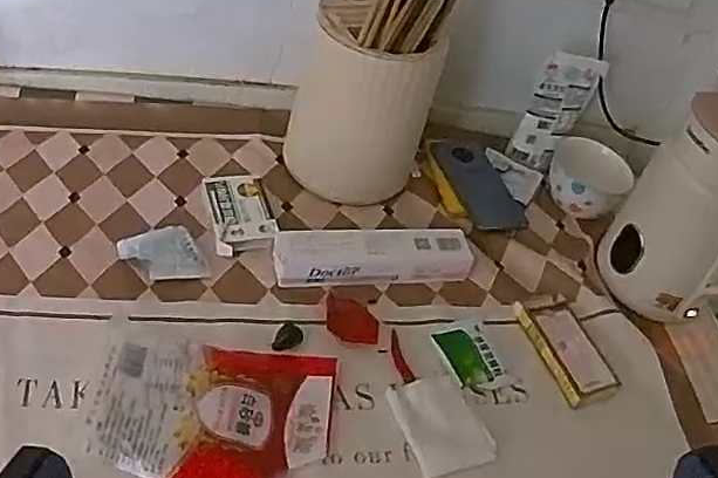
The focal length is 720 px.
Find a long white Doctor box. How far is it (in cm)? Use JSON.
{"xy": [373, 257], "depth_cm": 73.8}
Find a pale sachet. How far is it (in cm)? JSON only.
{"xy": [164, 254], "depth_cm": 71.0}
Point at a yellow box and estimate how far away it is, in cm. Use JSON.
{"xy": [566, 354], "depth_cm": 71.9}
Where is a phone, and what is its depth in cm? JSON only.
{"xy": [478, 184], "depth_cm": 88.2}
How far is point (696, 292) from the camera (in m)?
0.75
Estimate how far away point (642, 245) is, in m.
0.77
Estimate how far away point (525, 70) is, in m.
0.93
